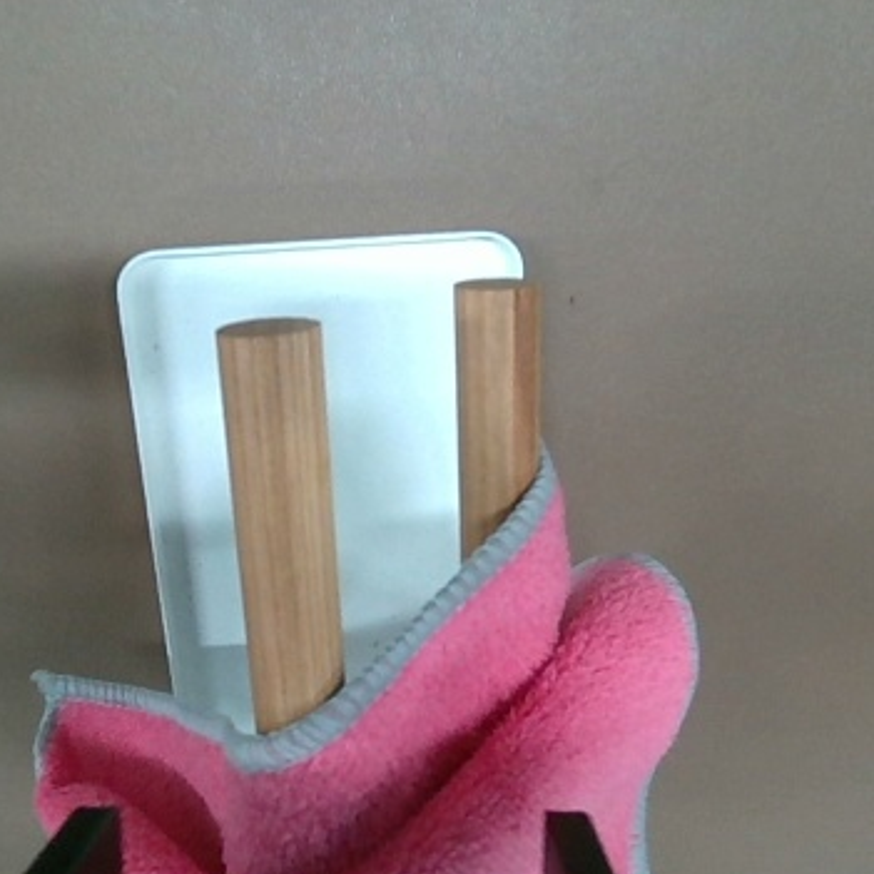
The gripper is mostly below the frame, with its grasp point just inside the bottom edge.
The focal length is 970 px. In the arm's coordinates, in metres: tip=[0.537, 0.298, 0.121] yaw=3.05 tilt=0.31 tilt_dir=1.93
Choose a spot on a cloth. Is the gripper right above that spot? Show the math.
Cloth: pixel (332, 872)
Going straight down, the gripper lands at: (333, 848)
Gap right in the picture ≈ 0.000 m
Gap up in the picture ≈ 0.005 m, after correcting for the viewing angle (in raw pixels, the point is below the landing spot)
Picture right, in the arm's axes = (cos(yaw), sin(yaw)) = (cos(3.05), sin(3.05)) = (-0.996, 0.091)
Picture up, in the arm's axes = (-sin(yaw), cos(yaw)) = (-0.091, -0.996)
Move = gap right × picture right + gap up × picture up = 0.000 × (-0.996, 0.091) + 0.005 × (-0.091, -0.996) = (0.000, -0.005) m
New position = tip + move = (0.537, 0.298) + (0.000, -0.005) = (0.537, 0.293) m
Length of the move = √(0.000² + (-0.005)²) = 0.005 m
Lined up (within 0.02 m)? 0.005 < 0.02, so yes
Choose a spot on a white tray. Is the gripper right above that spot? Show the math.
White tray: pixel (377, 292)
Going straight down, the gripper lands at: (333, 848)
Gap right in the picture ≈ 0.024 m
Gap up in the picture ≈ 0.074 m
Picture right, in the arm's axes = (cos(yaw), sin(yaw)) = (cos(3.05), sin(3.05)) = (-0.996, 0.091)
Picture up, in the arm's axes = (-sin(yaw), cos(yaw)) = (-0.091, -0.996)
Move = gap right × picture right + gap up × picture up = 0.024 × (-0.996, 0.091) + 0.074 × (-0.091, -0.996) = (-0.031, -0.072) m
New position = tip + move = (0.537, 0.298) + (-0.031, -0.072) = (0.506, 0.226) m
Length of the move = √((-0.031)² + (-0.072)²) = 0.078 m
Lined up (within 0.02 m)? 0.078 ≥ 0.02, so no
